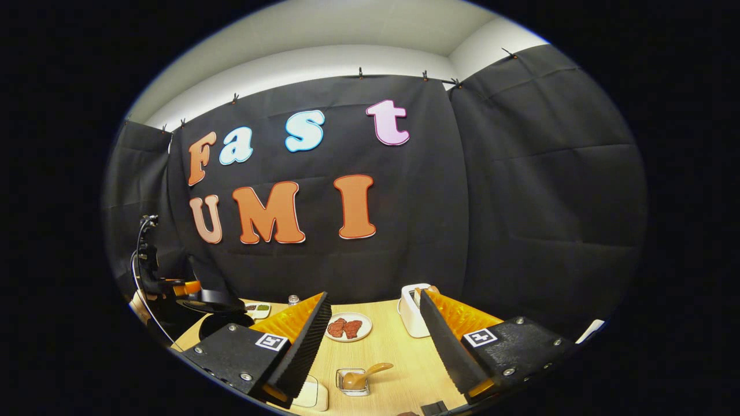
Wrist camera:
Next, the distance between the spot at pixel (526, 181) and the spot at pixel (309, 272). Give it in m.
1.075 metres
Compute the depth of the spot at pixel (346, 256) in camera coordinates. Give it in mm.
832 millimetres
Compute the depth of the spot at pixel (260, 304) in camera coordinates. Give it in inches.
29.6 inches
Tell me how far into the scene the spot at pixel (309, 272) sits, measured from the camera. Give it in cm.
82.2 centimetres
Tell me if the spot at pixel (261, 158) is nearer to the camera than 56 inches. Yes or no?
yes
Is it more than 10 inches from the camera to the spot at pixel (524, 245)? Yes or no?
yes
